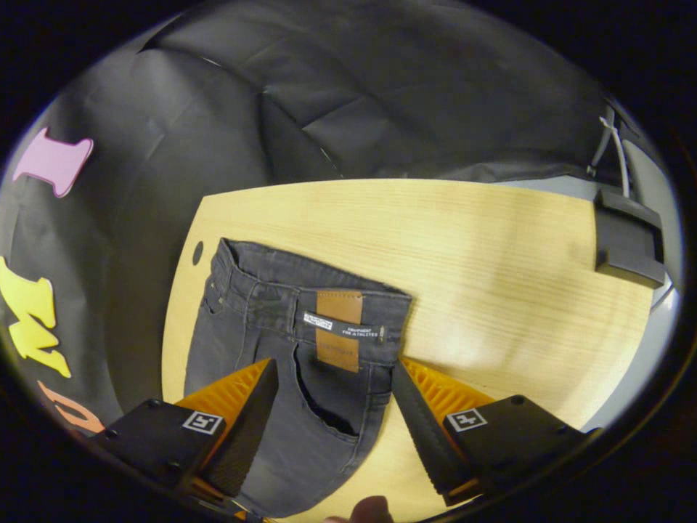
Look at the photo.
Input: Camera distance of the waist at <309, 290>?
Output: 19.5cm.
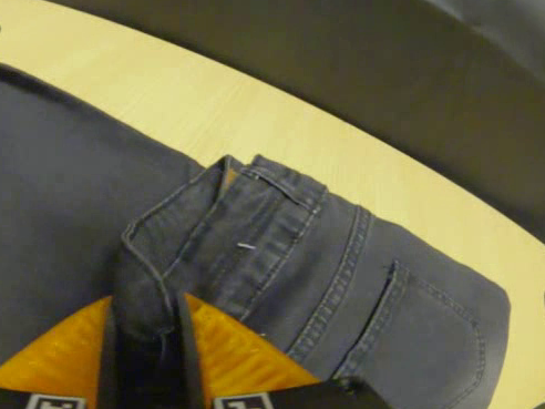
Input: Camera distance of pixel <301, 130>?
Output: 39.3cm.
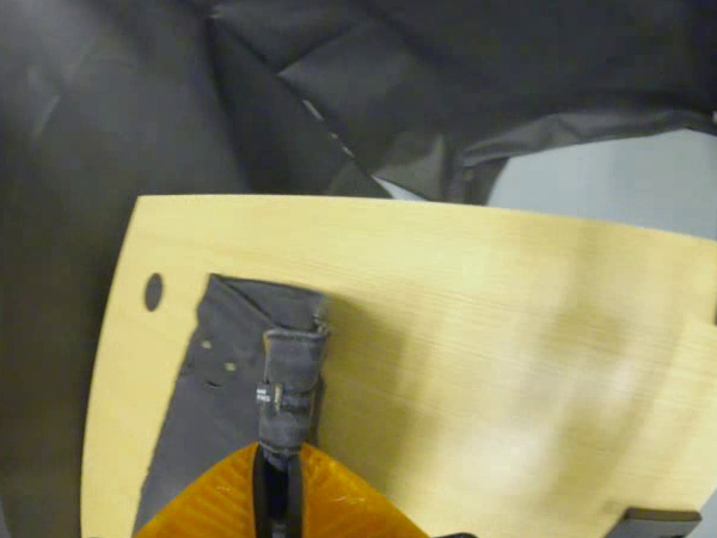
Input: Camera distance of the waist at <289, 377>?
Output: 12.1cm.
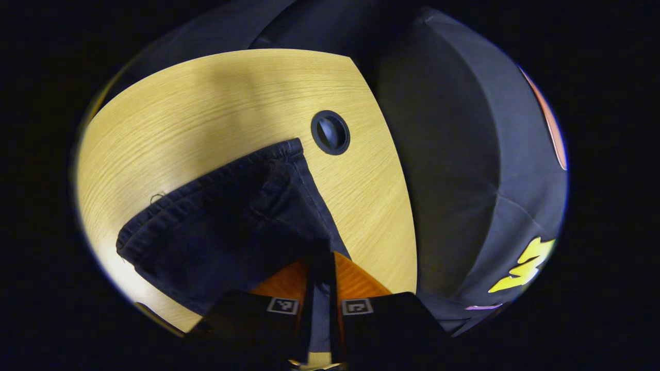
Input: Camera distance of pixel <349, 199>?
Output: 22.3cm.
